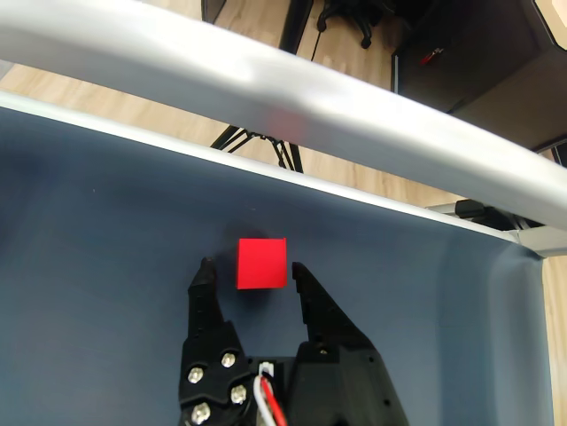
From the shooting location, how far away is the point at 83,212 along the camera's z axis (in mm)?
139

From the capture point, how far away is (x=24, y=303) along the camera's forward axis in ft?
0.40

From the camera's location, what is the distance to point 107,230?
0.461 feet

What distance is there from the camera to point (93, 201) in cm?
14.2

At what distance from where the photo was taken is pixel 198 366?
7.7 centimetres

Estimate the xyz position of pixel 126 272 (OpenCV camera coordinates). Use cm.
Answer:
(-9.6, 3.7, 13.8)

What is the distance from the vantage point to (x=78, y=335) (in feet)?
0.41

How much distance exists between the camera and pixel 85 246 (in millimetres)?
136

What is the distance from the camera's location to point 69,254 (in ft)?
0.43
